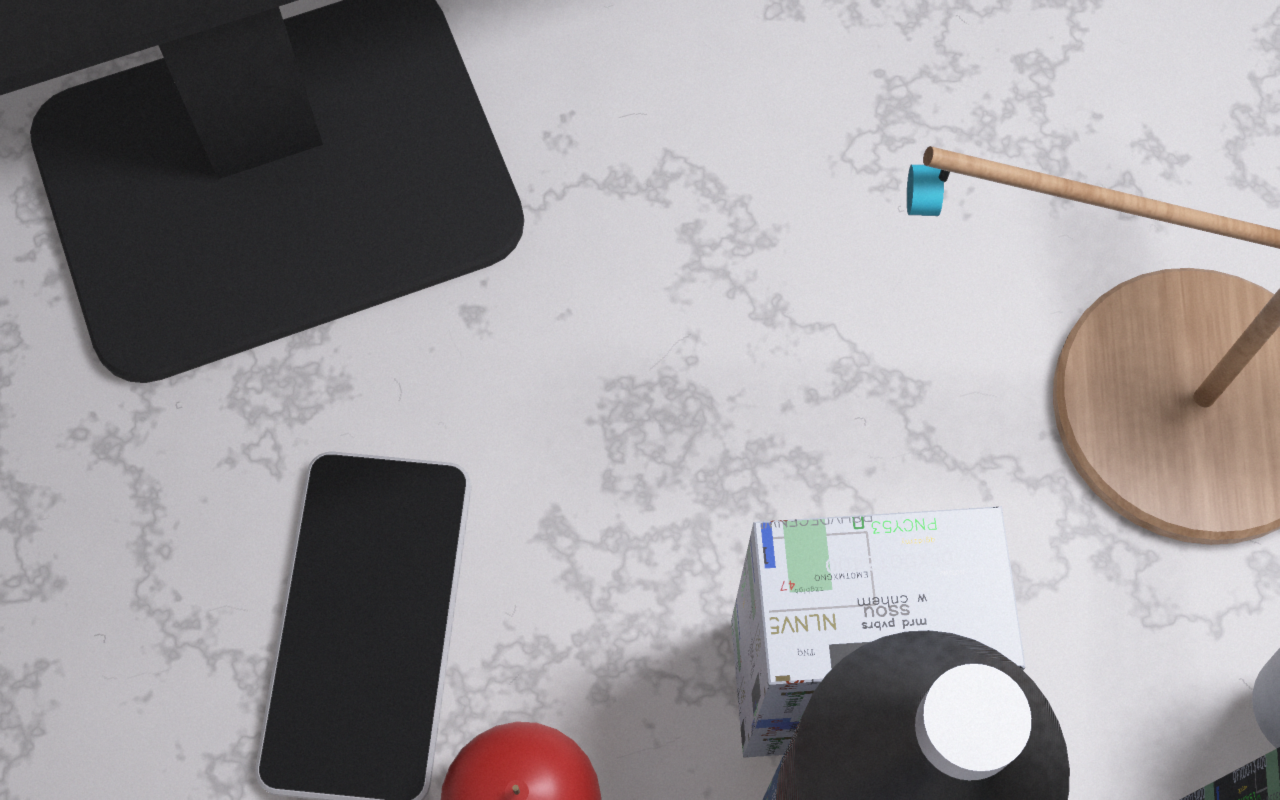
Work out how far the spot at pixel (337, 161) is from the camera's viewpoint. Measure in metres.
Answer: around 0.900 m
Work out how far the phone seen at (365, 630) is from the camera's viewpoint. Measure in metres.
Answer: around 0.815 m
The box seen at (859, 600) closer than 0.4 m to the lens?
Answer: no
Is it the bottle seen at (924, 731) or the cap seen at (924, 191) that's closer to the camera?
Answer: the bottle
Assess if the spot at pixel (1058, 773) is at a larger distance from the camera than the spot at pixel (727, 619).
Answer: no
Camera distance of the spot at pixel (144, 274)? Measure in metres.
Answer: around 0.877 m
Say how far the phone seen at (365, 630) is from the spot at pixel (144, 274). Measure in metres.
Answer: around 0.213 m
